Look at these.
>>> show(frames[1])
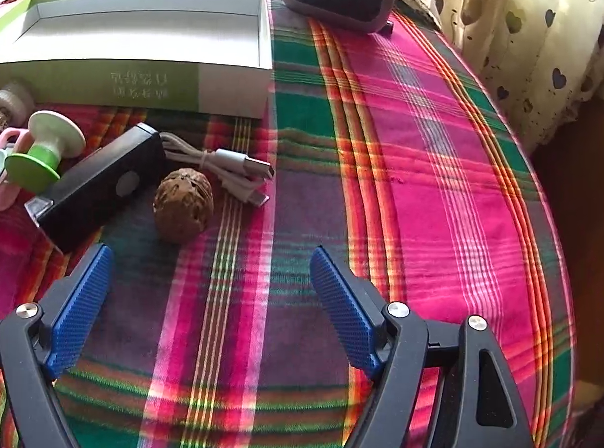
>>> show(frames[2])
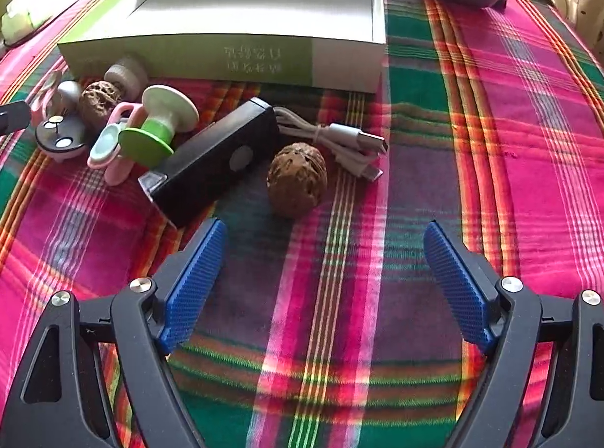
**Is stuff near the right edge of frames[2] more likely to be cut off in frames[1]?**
no

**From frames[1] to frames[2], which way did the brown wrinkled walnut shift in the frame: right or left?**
right

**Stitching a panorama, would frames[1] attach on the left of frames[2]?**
no

